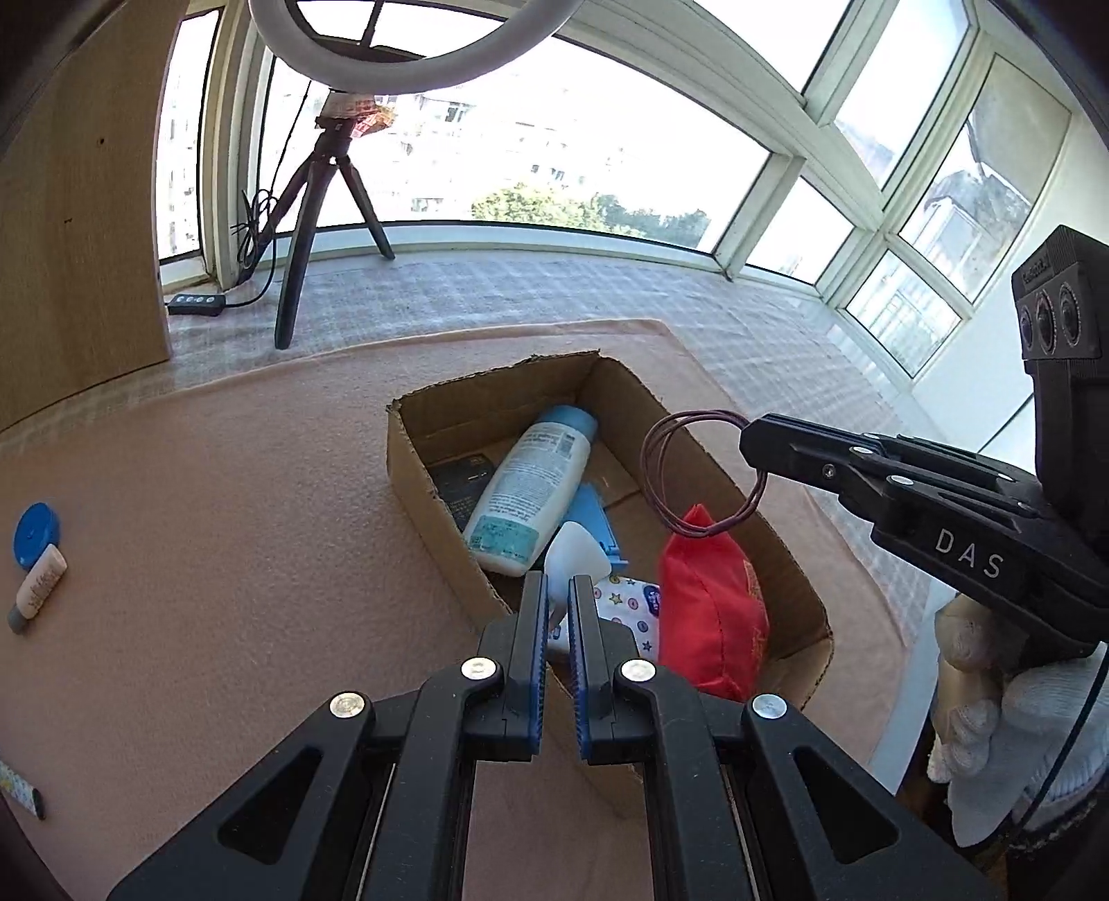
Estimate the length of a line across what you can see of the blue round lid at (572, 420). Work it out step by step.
Physical span ~ 3.7 cm
Edges: (546, 410), (597, 430)
Apparent span = sqrt((597 - 546)**2 + (430 - 410)**2) = 55 px
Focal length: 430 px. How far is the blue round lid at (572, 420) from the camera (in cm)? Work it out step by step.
Depth = focal length * physical span / apparent span = 430 * 3.7 / 55 = 28.9 cm
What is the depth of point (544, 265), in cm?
52.4
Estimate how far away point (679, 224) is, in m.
0.688
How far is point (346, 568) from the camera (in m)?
0.212
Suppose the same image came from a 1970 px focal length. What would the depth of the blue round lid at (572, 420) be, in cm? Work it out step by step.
Depth = focal length * physical span / apparent span = 1970 * 3.7 / 55 = 132.5 cm
